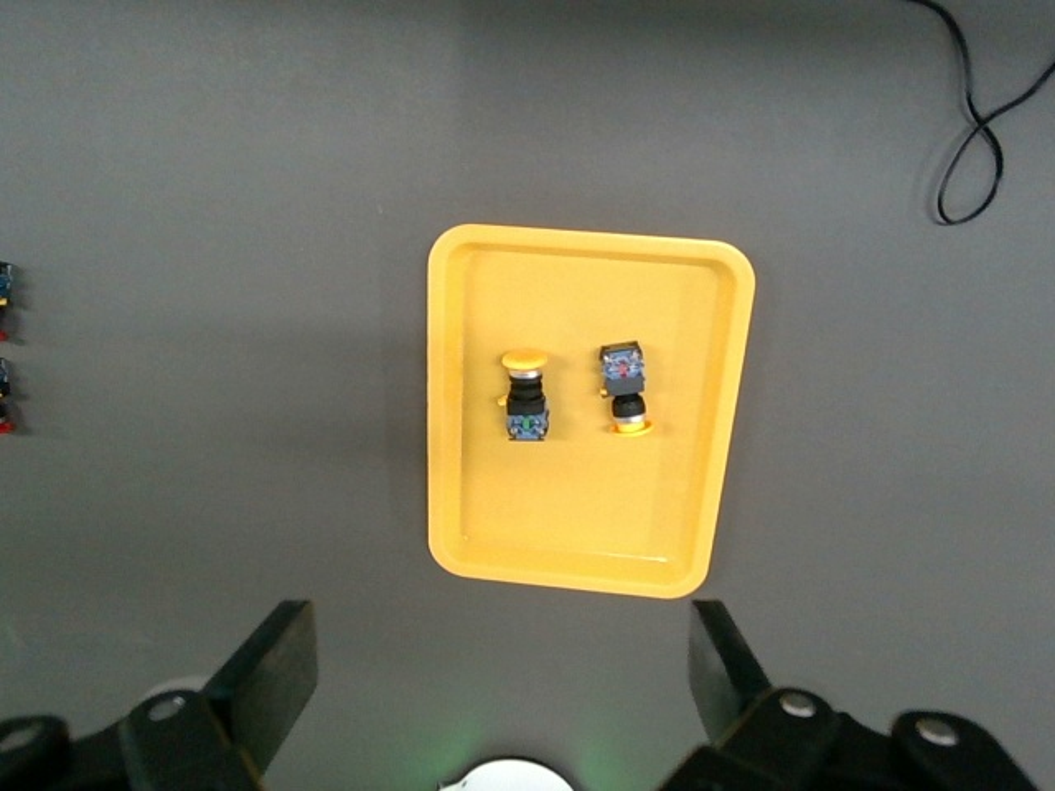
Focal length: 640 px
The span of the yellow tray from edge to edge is 0.265 m.
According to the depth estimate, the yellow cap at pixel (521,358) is 0.550 m from the camera.
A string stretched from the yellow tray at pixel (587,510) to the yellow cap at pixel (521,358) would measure 0.168 m.
